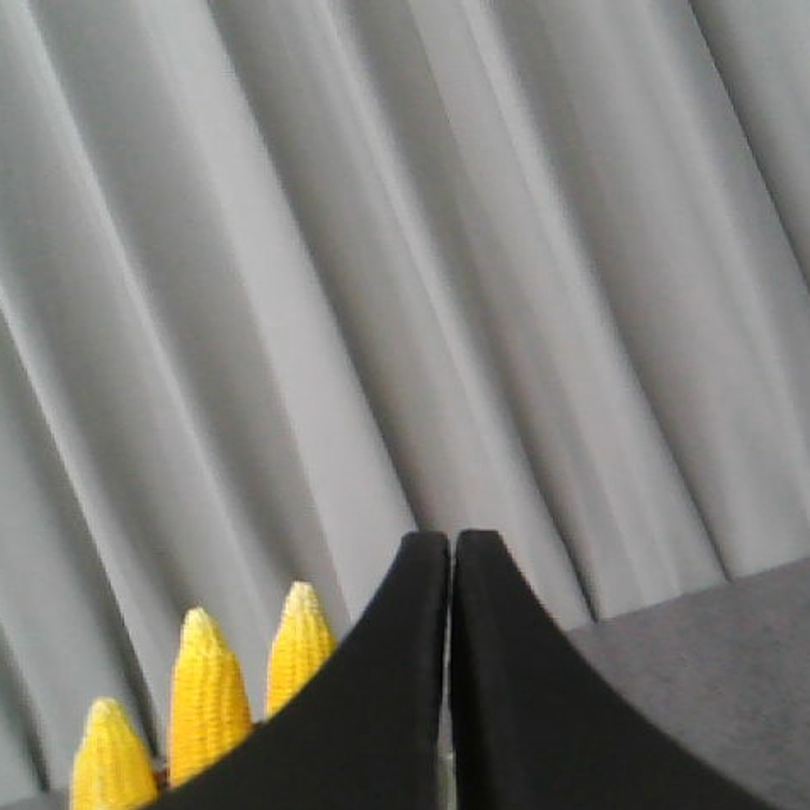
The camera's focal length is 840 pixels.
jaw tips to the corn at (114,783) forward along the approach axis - 25.2 cm
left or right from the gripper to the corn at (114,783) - left
